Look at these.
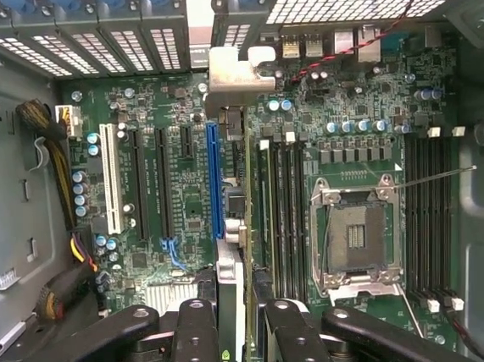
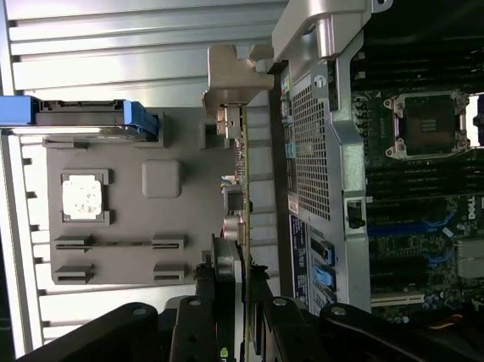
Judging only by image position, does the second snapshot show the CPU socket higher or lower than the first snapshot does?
higher
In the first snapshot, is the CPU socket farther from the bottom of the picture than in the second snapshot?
no
